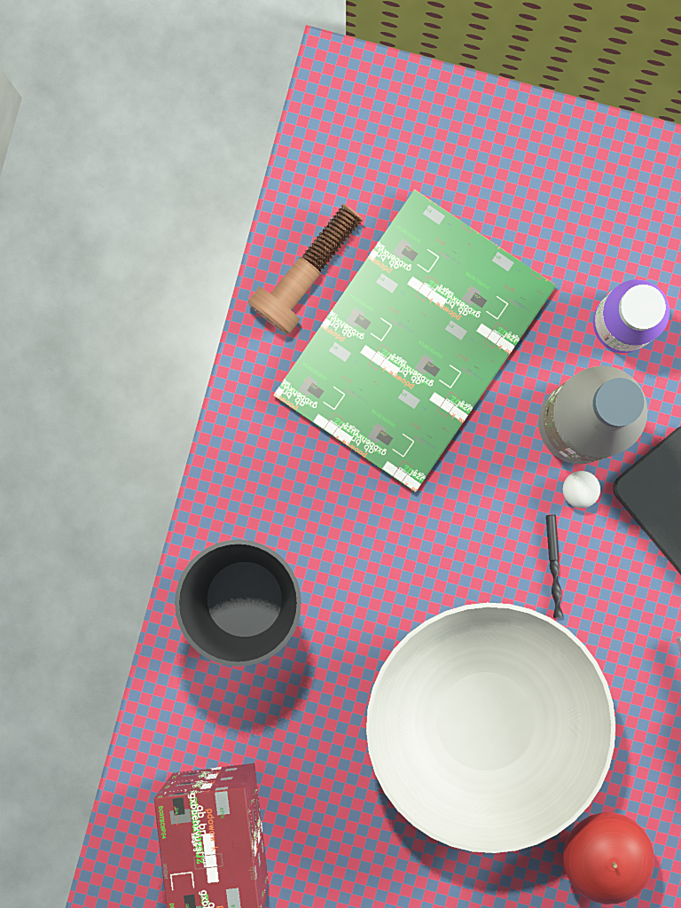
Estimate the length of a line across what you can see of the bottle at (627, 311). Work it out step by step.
Real span ≈ 4.3 cm
Endpoints: (612, 291), (649, 341)
Apparent span = √((649 − 612)² + (341 − 291)²) = 62 px
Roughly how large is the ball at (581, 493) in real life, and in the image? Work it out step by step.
Real span ≈ 2.6 cm
Endpoints: (581, 471), (581, 507)
Apparent span = 507 − 471 = 36 px
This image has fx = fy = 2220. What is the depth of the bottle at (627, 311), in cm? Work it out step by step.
Depth = focal length × real span ÷ apparent span = 2220 × 4.3 ÷ 62 = 154.0 cm
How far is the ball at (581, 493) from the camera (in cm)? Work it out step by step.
Depth = focal length × real span ÷ apparent span = 2220 × 2.6 ÷ 36 = 160.3 cm
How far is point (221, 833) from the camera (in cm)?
143.3
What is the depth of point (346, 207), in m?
1.587
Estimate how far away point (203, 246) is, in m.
2.346
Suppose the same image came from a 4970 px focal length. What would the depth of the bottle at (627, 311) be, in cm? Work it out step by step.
Depth = focal length × real span ÷ apparent span = 4970 × 4.3 ÷ 62 = 344.7 cm
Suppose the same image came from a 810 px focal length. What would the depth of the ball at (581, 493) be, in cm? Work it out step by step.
Depth = focal length × real span ÷ apparent span = 810 × 2.6 ÷ 36 = 58.5 cm
